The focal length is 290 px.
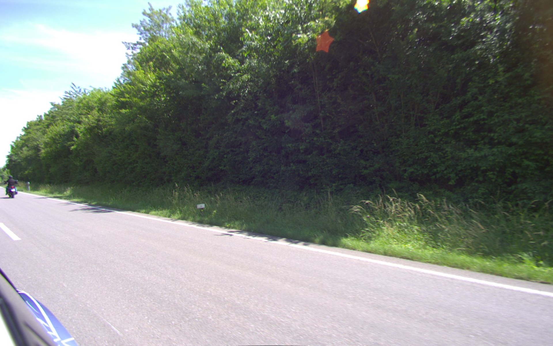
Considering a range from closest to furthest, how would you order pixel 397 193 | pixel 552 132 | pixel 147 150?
1. pixel 552 132
2. pixel 397 193
3. pixel 147 150

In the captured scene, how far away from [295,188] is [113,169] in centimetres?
2013

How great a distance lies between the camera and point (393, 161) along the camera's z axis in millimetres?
10234

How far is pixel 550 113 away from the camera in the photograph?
24.5 ft

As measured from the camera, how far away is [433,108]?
895 cm

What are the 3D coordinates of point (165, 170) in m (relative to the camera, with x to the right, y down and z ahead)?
(-7.38, -0.09, 19.93)

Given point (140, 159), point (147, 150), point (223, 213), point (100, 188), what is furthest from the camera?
point (100, 188)

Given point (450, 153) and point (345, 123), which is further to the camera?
point (345, 123)

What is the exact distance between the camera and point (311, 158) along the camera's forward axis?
447 inches

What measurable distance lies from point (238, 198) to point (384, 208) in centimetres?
714

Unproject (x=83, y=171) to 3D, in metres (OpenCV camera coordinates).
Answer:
(-21.38, -0.09, 32.56)

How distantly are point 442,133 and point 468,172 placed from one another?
1.35m

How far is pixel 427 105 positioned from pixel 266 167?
7.05 metres

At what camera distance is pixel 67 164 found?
119 ft

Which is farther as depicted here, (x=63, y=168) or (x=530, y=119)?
(x=63, y=168)

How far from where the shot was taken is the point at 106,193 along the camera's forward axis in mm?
25226

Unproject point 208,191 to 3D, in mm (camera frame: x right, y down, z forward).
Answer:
(-3711, 1076, 16637)

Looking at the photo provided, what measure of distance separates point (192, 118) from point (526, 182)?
15498 mm

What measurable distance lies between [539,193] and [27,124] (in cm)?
9837

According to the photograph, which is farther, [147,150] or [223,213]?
[147,150]

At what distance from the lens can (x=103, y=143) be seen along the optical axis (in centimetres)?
2714

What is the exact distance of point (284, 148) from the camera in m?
13.5

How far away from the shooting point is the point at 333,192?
36.5 ft
